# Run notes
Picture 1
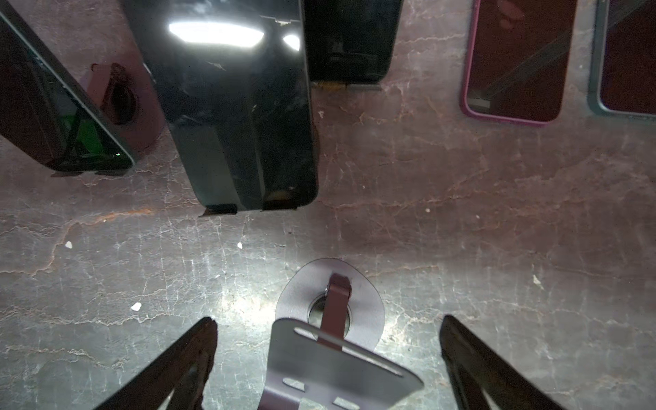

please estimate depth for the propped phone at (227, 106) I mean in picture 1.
107 mm
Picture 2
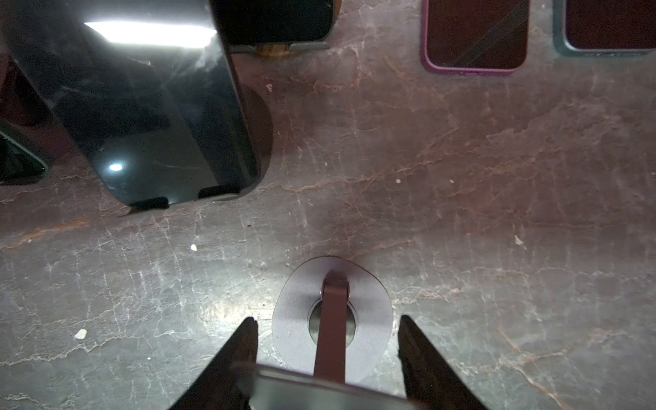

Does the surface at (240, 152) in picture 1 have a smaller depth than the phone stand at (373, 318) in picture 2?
Yes
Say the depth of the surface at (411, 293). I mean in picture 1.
183 mm
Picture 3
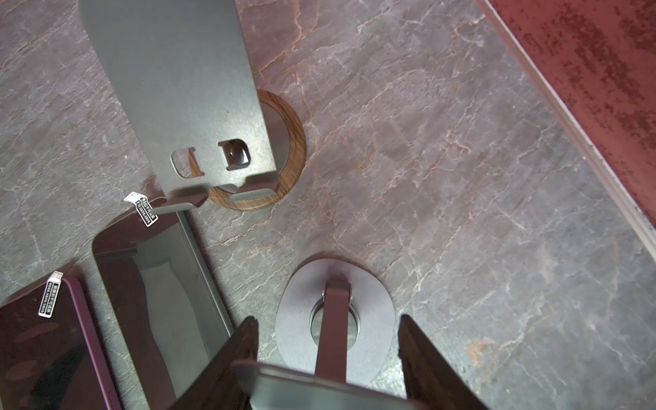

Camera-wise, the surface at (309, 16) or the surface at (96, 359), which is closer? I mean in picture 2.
The surface at (309, 16)
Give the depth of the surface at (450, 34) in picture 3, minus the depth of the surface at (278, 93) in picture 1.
89 mm
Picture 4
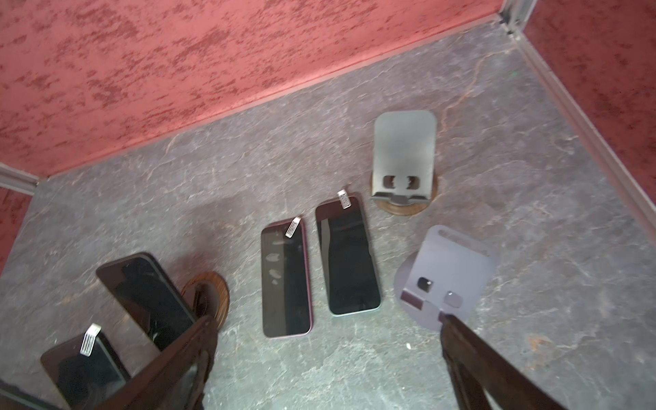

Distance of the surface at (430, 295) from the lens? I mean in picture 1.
182 mm
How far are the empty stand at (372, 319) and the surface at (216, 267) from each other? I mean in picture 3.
122 mm
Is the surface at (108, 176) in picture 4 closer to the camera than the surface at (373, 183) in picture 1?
No
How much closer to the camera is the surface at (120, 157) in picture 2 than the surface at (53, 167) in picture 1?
74 mm
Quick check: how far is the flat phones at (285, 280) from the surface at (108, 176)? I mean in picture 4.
522 mm
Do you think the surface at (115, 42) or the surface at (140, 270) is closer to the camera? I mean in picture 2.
The surface at (115, 42)
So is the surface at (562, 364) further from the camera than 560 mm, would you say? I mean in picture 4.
No
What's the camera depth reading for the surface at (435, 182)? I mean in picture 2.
167 mm
